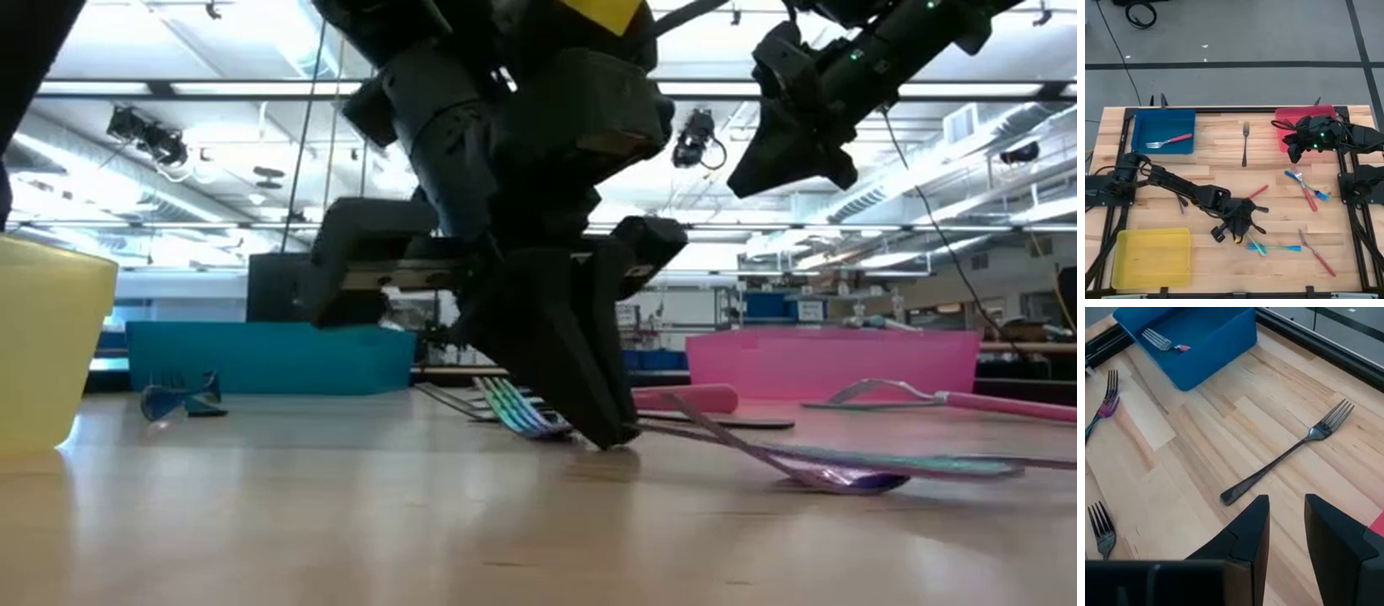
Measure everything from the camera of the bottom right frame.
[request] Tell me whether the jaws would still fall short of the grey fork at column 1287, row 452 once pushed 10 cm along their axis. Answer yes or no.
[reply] yes
